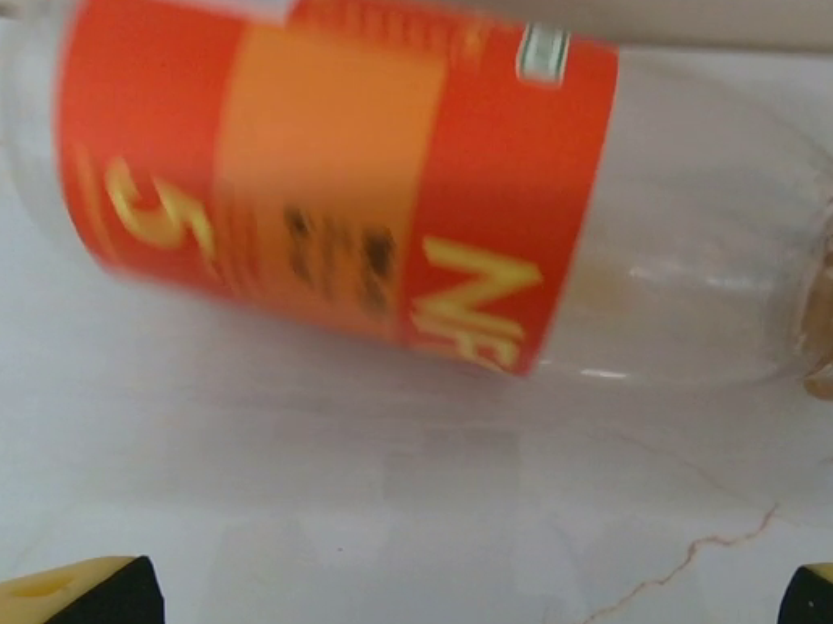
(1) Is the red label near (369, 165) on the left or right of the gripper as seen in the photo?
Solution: Left.
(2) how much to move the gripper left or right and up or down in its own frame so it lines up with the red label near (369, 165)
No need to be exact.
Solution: 1 centimetre to the left, 6 centimetres up.
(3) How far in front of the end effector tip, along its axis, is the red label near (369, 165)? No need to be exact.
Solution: 3 centimetres.
